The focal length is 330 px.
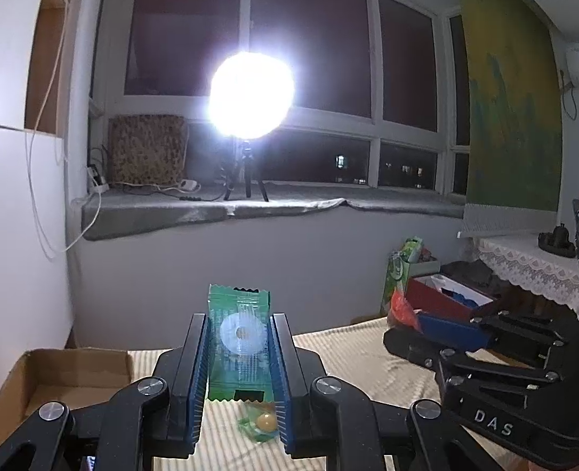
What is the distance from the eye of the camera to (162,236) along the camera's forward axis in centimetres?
86.2

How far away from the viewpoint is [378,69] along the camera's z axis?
1.90m

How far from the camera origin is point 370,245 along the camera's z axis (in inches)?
45.89

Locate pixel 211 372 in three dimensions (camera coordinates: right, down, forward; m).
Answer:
(-0.025, 0.046, 0.102)

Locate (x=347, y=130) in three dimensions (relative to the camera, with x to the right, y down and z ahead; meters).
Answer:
(0.365, -0.627, 1.898)

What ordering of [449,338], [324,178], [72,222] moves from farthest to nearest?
1. [324,178]
2. [72,222]
3. [449,338]

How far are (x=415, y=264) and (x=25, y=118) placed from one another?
1.33 m

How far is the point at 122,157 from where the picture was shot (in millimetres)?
1349

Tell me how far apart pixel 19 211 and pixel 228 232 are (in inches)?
23.18

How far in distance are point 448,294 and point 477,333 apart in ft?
3.27

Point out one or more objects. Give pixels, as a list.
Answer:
- white ring-shaped sweet (239, 342)

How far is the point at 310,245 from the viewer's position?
1.06m

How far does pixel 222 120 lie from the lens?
3.075 ft

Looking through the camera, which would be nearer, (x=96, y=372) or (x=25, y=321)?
(x=96, y=372)

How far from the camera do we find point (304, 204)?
1.03 metres

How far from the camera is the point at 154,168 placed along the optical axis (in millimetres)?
1419

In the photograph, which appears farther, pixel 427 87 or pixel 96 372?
pixel 427 87

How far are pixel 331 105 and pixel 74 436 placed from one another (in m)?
1.98
